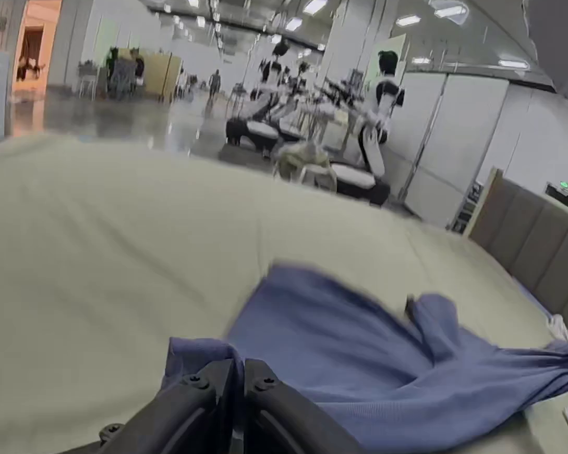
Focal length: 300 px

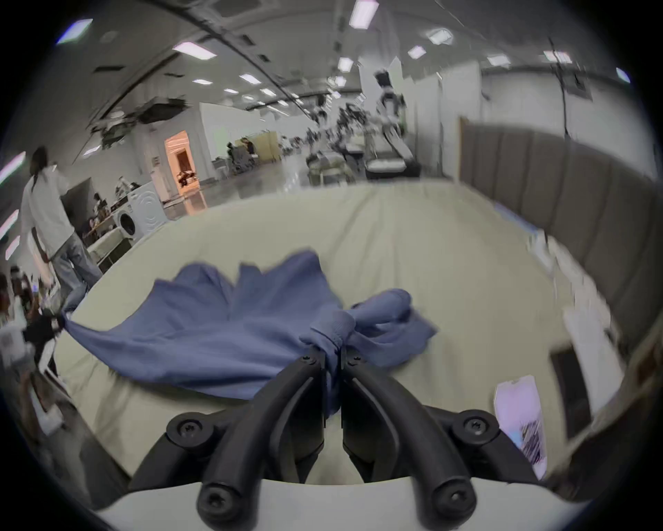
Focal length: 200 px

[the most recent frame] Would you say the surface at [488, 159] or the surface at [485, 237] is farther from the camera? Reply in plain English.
Out of the surface at [488, 159] and the surface at [485, 237], the one further from the camera is the surface at [488, 159].
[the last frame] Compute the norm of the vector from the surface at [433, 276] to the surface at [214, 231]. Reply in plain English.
In the real scene, the surface at [433, 276] and the surface at [214, 231] are separated by 0.659 m, point to point.
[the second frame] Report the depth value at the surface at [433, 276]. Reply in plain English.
The camera is separated from the surface at [433, 276] by 0.295 m.
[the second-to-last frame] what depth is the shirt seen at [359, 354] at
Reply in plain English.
Along the camera's viewing axis, the shirt seen at [359, 354] is 0.332 m out.
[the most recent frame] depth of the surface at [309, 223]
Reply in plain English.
The range from the camera to the surface at [309, 223] is 0.510 m.
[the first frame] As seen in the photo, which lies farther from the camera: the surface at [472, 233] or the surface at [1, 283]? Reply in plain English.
Of the pair the surface at [472, 233] and the surface at [1, 283], the one farther out is the surface at [472, 233].
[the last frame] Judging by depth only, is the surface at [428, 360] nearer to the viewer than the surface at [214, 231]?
yes
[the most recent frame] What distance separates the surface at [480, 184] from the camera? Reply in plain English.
The photo places the surface at [480, 184] at a depth of 0.666 m.
